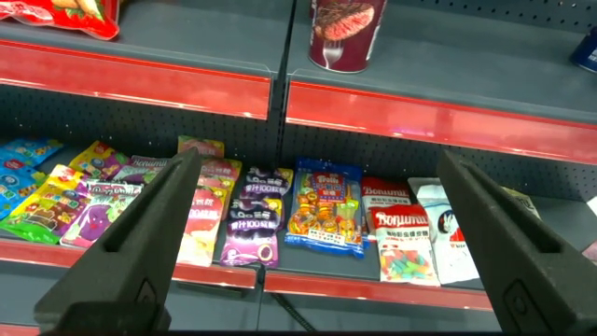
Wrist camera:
is the camera less than 48cm away from pixel (233, 150)
Reply YES or NO.
Answer: NO
is the camera less than 50cm away from pixel (55, 14)
Reply YES or NO.
Answer: YES
is the camera less than 4.2cm away from pixel (487, 241)
Reply YES or NO.
Answer: NO
is the camera less than 50cm away from pixel (99, 124)
Reply YES or NO.
Answer: NO
is the camera less than 70cm away from pixel (232, 94)
Reply YES or NO.
Answer: YES
